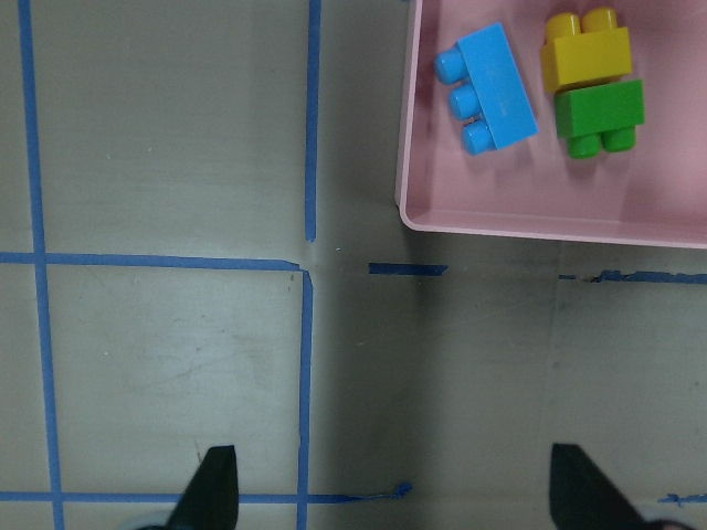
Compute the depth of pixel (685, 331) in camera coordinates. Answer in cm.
50.6
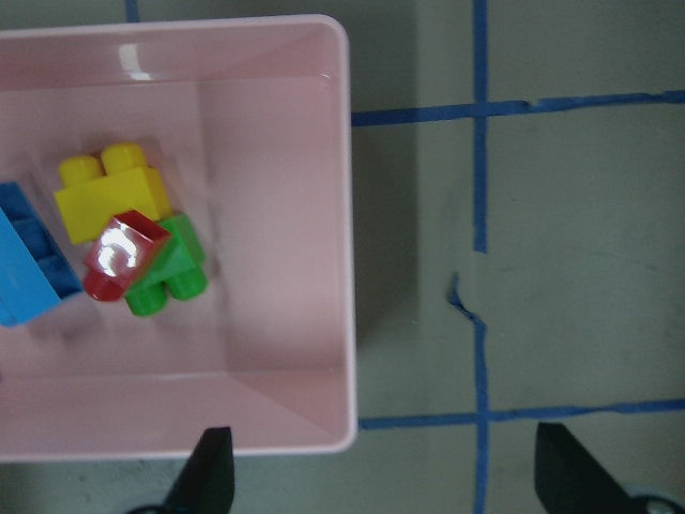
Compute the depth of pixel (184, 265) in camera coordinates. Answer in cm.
35.9
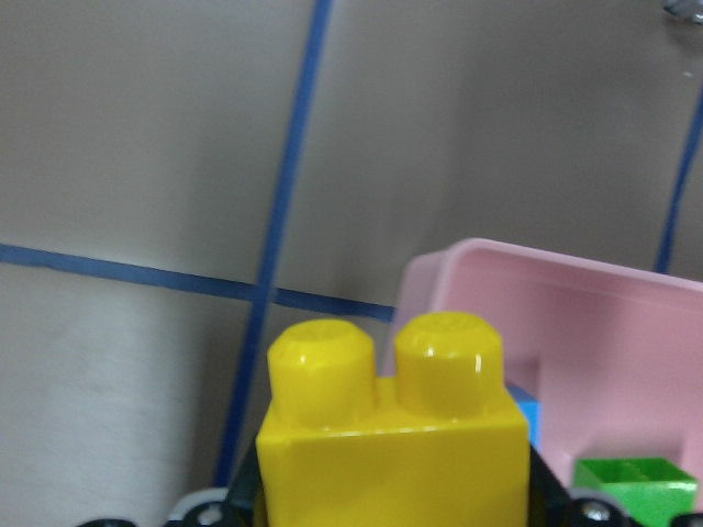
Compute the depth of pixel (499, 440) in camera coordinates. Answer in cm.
11.4
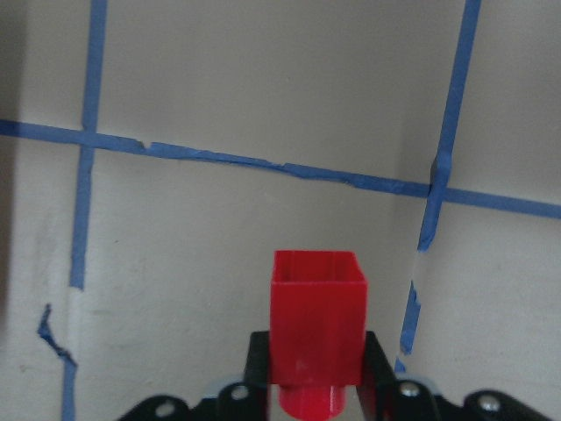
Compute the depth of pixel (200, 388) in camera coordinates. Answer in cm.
28.7
